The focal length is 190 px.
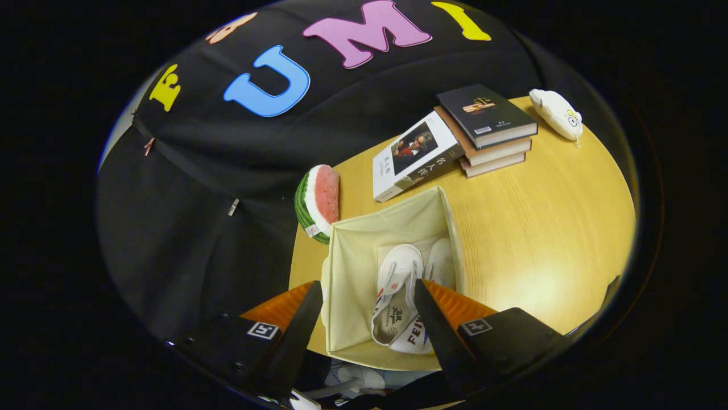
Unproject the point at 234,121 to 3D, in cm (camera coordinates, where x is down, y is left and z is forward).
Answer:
(-44.5, 57.3, 54.2)

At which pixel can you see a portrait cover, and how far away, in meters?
(414, 155), 0.416 meters

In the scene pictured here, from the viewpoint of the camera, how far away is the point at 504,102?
28.4 centimetres

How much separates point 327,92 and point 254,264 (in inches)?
39.18

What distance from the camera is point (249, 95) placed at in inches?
18.24

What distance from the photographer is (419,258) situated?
36.3 centimetres

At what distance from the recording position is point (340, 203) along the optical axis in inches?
25.27

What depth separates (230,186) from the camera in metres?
0.809

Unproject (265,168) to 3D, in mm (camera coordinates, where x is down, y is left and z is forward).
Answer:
(-246, 502, 790)

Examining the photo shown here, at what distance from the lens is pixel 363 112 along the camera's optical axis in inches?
24.38

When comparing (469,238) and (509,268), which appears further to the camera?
(469,238)

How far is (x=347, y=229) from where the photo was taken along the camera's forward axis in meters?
0.332

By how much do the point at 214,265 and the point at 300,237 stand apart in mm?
555

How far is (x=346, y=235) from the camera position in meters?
0.347

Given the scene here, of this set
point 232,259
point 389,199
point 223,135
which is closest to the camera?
point 389,199

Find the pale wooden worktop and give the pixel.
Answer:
(540, 228)

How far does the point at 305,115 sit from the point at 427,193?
2.072 feet

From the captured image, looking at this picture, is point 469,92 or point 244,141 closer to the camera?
point 469,92

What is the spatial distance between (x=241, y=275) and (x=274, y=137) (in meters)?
0.801
